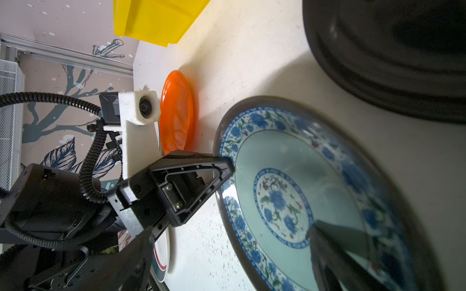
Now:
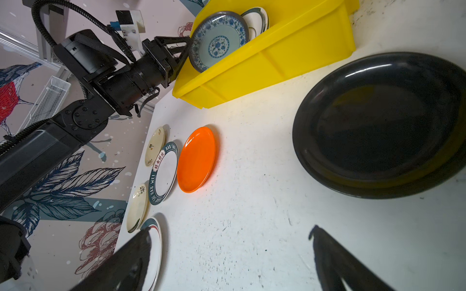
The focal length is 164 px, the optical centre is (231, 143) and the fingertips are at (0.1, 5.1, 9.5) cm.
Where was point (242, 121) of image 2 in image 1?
[217, 40]
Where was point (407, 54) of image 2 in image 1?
out of view
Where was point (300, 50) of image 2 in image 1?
out of view
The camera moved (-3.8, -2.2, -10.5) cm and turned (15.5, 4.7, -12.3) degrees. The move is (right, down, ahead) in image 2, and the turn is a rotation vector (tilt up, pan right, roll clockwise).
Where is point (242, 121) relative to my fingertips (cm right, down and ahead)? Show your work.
In image 1: (217, 40)
Lens distortion: small, but non-square pixels can throw off triangulation
Estimated depth ≈ 33.9 cm
Right of the camera ≈ 2.2 cm
Down from the camera ≈ -4.4 cm
From the fingertips = (right, down, depth) - fingertips = (2.2, -4.4, 33.9) - (0.1, 5.1, 9.5) = (2.1, -9.5, 24.4) cm
Would closing now pinch that exact spot? no
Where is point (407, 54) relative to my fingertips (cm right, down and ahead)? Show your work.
In image 1: out of view, so can't triangulate
Estimated depth ≈ 16.4 cm
Right of the camera ≈ 17.7 cm
Down from the camera ≈ -8.4 cm
From the fingertips = (right, down, depth) - fingertips = (17.7, -8.4, 16.4) - (0.1, 5.1, 9.5) = (17.6, -13.5, 6.9) cm
Would closing now pinch that exact spot? no
